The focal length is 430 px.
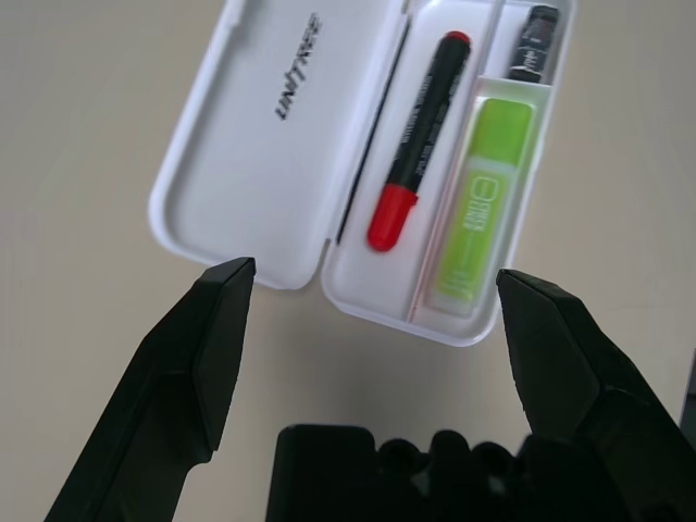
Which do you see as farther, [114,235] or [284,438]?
[114,235]

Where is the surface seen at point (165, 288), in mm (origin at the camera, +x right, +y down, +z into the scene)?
(-100, 14, 236)

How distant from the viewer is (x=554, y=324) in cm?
9.2

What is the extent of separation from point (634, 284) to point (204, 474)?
219 mm

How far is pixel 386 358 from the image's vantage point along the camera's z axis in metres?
0.203

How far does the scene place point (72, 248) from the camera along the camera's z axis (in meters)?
0.256

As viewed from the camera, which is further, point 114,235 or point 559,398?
point 114,235

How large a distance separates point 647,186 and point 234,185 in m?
0.187

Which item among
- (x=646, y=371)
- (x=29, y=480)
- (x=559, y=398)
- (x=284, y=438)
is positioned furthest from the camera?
(x=29, y=480)

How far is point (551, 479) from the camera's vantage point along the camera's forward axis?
6.0 centimetres

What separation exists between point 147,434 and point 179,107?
242 millimetres

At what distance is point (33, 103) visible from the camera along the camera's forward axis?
0.290 m

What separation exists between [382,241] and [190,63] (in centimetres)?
17.5

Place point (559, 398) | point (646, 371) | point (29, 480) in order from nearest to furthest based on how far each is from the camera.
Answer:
point (559, 398) → point (646, 371) → point (29, 480)

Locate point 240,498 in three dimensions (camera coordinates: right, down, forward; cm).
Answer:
(-5.0, 11.1, 20.2)

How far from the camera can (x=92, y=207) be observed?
259 millimetres

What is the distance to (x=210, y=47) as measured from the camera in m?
0.159

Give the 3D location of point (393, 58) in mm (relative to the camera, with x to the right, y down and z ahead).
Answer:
(25, -111, 231)

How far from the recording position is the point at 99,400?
0.752ft

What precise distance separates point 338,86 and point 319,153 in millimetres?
36

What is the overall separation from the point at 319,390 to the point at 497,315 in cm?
9.1

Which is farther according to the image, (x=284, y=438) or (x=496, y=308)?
(x=496, y=308)

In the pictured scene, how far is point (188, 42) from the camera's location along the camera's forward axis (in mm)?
274
